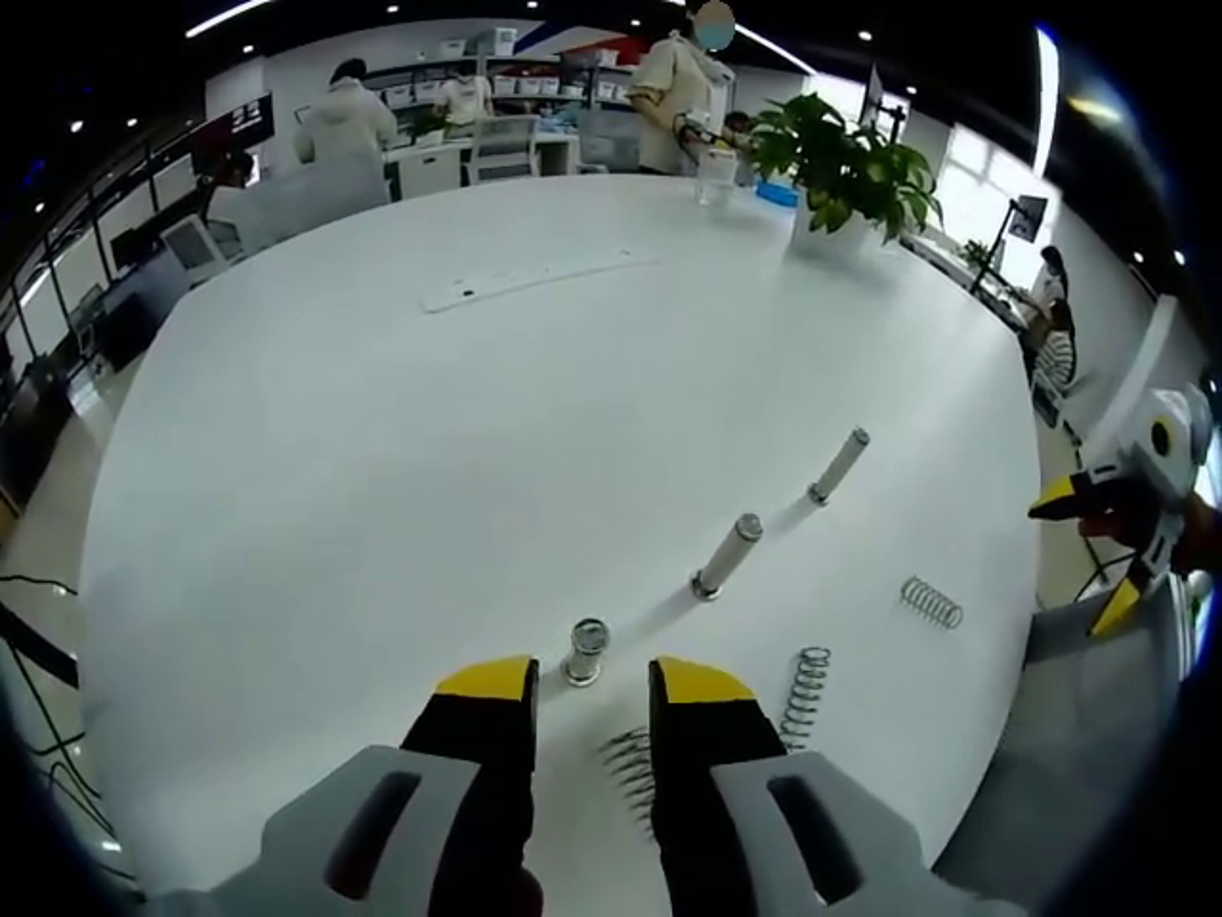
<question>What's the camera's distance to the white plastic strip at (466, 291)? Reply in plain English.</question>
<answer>36.4 centimetres from the camera.</answer>
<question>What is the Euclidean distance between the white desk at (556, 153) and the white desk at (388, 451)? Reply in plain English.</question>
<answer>319.5 centimetres</answer>
